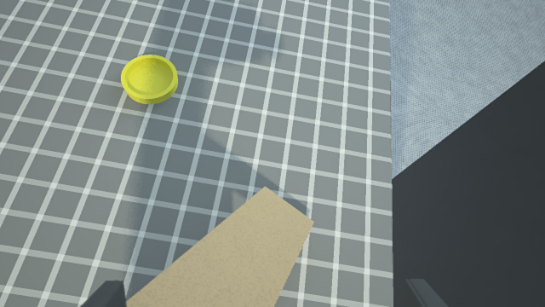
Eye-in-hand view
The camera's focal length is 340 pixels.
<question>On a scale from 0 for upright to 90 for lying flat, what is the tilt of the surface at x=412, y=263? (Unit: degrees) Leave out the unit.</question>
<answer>0</answer>
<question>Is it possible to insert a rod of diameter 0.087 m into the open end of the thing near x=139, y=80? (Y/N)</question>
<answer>N</answer>
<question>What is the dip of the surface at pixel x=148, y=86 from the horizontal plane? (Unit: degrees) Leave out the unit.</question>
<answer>0</answer>
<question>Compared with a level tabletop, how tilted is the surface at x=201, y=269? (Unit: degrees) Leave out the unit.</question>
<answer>48</answer>
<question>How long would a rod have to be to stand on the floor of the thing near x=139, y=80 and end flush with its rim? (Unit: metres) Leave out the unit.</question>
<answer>0.009</answer>
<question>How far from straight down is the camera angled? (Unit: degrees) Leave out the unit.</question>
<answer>26</answer>
